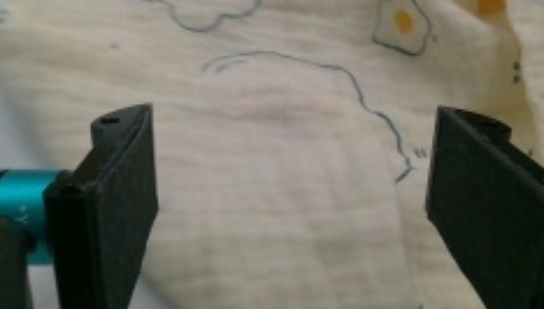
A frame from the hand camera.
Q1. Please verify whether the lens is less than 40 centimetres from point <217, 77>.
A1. Yes

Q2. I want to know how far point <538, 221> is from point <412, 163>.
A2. 10.7 centimetres

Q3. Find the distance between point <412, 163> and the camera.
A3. 18.1 centimetres

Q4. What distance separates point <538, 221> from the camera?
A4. 7.5 centimetres

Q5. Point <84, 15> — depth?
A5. 20.1 centimetres

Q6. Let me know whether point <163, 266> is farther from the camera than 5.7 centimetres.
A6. Yes

